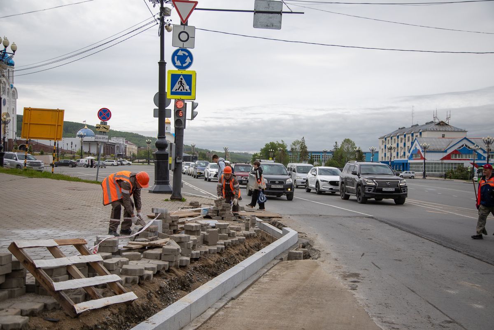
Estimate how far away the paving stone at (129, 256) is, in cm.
522.7
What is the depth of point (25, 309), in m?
3.455
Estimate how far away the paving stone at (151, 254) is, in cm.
547.7
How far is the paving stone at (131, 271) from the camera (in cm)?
462.1
